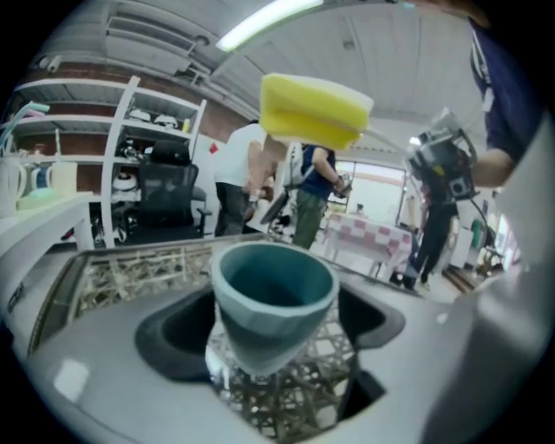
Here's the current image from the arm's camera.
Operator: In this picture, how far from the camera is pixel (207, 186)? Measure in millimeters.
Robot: 1737 mm
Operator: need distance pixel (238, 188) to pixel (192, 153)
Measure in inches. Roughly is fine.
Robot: 39 in
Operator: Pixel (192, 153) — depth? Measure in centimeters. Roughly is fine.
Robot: 138 cm
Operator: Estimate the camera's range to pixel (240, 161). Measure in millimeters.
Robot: 1045 mm
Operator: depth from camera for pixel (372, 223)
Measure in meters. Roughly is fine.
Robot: 0.77 m
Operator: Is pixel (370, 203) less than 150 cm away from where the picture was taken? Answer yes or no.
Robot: no
